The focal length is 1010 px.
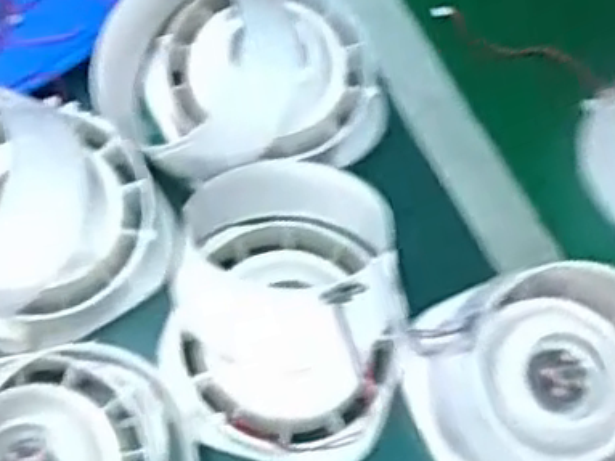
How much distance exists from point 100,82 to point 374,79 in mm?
176

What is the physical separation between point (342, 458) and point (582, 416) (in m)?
0.136

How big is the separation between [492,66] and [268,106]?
0.666 feet

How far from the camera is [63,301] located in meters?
0.574

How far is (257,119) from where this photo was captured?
58.1 centimetres

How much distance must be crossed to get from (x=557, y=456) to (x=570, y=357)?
5.4 cm

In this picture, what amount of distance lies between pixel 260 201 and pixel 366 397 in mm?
128

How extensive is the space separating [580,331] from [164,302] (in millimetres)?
239

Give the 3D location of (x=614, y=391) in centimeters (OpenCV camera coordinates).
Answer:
(16.6, 8.7, 57.1)

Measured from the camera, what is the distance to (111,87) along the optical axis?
649 millimetres

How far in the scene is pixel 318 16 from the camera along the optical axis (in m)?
0.628

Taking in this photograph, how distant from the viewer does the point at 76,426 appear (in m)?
0.540

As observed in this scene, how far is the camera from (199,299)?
0.580 meters

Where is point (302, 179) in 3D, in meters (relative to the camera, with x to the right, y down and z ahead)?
(-0.003, -0.030, 0.595)

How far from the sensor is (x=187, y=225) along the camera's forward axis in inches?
23.43

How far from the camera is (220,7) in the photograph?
2.054 feet

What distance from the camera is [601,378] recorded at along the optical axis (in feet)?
1.875

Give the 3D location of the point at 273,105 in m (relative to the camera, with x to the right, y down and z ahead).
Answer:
(-0.019, -0.072, 0.579)
